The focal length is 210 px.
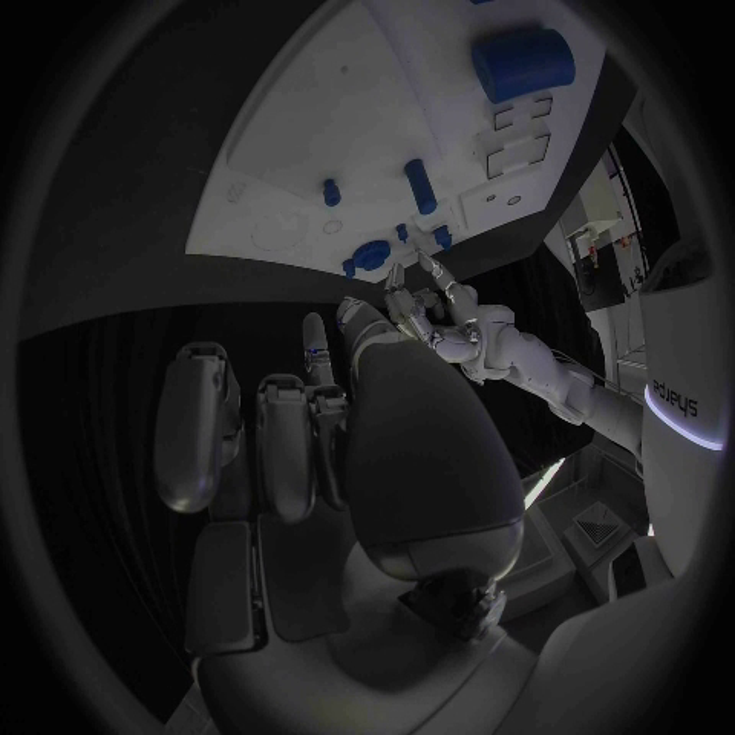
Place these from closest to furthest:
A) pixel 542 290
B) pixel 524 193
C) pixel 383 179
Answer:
1. pixel 383 179
2. pixel 524 193
3. pixel 542 290

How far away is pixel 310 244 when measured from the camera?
0.23 metres

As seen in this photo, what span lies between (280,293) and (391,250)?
0.20 meters

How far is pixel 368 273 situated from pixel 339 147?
0.980 ft

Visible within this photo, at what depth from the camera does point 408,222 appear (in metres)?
0.25

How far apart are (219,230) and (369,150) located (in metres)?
0.14

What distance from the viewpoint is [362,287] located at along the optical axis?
0.48 m

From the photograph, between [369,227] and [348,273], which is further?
[348,273]

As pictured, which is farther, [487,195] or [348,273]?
[348,273]

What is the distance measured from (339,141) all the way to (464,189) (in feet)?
0.58

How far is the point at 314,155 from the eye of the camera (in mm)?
108

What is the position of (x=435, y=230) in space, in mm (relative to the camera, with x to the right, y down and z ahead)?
(109, -164, 273)

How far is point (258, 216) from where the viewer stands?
15.6cm

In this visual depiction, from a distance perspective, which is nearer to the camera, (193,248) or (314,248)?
(193,248)

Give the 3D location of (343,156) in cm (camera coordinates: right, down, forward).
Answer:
(-1.4, -11.8, 11.6)

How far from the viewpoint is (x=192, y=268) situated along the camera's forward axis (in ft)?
0.59

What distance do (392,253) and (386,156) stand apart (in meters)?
0.21

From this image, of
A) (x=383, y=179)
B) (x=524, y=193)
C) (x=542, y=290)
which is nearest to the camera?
(x=383, y=179)

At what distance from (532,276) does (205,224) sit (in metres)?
1.51

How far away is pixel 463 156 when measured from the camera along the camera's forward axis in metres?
0.15

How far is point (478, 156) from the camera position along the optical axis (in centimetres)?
14.4

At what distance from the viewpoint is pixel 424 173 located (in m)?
0.14

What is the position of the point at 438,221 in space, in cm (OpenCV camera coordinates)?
(10.7, -16.6, 25.4)
